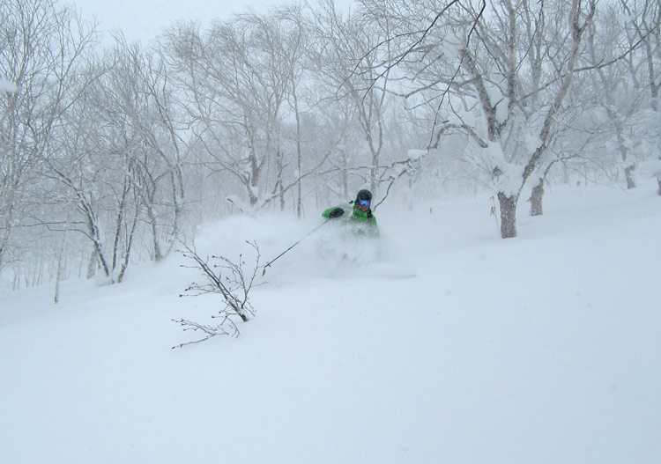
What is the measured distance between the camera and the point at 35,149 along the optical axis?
8.09 meters

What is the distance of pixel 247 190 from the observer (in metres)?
13.3

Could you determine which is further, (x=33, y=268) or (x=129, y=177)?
(x=33, y=268)

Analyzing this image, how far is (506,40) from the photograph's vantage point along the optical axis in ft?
24.2

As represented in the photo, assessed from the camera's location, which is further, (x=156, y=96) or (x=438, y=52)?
(x=156, y=96)

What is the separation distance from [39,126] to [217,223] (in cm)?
611

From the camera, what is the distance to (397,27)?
23.3 feet

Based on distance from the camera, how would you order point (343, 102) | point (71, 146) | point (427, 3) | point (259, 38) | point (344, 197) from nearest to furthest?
point (427, 3), point (71, 146), point (259, 38), point (343, 102), point (344, 197)

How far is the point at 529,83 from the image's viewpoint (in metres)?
12.9

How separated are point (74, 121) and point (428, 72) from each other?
35.1ft

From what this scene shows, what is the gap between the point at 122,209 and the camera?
1163 cm

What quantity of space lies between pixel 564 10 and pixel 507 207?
17.3 feet

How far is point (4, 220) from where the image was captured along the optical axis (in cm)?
798

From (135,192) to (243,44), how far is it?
730cm

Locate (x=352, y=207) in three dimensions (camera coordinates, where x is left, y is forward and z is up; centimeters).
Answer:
(-44, 648, 51)

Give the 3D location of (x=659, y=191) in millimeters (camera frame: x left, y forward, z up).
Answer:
(-11275, 10836, 1389)

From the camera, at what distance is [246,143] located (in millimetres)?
14102

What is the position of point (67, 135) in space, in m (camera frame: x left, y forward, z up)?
(8.14, 9.79, 3.00)

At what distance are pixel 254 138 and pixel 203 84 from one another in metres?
2.75

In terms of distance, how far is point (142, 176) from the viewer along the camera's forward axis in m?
12.9

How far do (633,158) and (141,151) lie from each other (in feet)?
72.2

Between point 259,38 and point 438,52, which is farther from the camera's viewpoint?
point 259,38

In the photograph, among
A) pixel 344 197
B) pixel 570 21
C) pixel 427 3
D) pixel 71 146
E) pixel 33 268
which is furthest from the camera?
pixel 33 268
